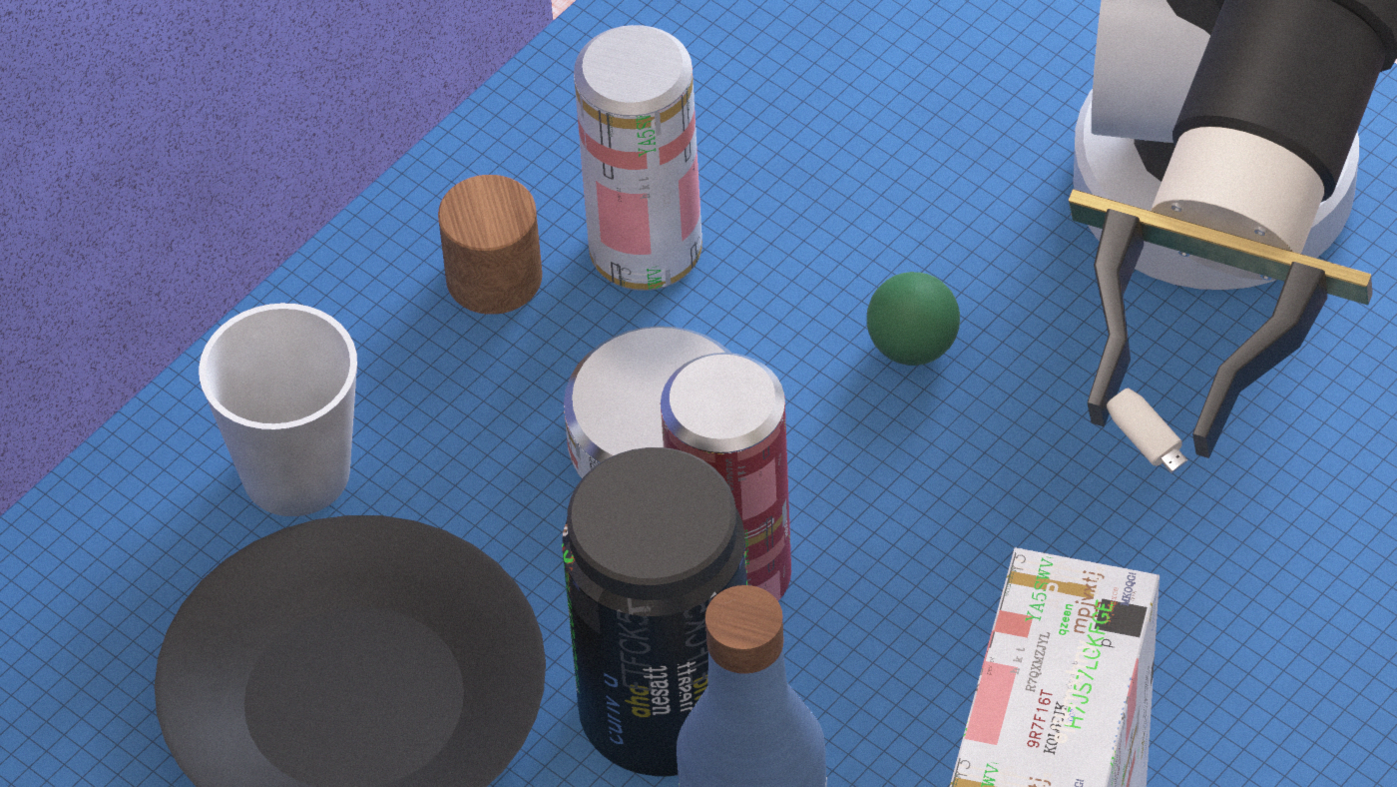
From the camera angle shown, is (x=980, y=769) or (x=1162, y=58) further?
(x=1162, y=58)

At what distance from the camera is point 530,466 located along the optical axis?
229.5 centimetres

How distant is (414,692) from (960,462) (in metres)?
0.272

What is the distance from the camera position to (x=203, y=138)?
273.6cm

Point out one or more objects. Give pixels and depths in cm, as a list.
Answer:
- jar (646, 596): 208.2 cm
- plate (351, 661): 222.9 cm

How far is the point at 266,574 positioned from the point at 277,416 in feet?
0.291

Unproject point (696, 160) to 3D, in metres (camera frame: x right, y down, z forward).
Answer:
(-0.001, -0.106, 2.307)

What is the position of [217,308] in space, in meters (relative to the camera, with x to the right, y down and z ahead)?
(-0.270, -0.048, 2.840)

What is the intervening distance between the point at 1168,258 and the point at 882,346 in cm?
14.1

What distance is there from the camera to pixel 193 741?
219.1cm

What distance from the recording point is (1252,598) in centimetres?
223.7

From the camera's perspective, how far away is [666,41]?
2.268 m

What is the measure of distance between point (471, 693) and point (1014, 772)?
360mm

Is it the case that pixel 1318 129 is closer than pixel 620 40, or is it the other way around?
pixel 1318 129

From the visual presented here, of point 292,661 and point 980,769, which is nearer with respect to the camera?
point 980,769

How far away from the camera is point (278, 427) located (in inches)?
87.13

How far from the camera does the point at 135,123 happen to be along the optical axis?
8.774 ft

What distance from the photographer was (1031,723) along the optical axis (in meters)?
1.944
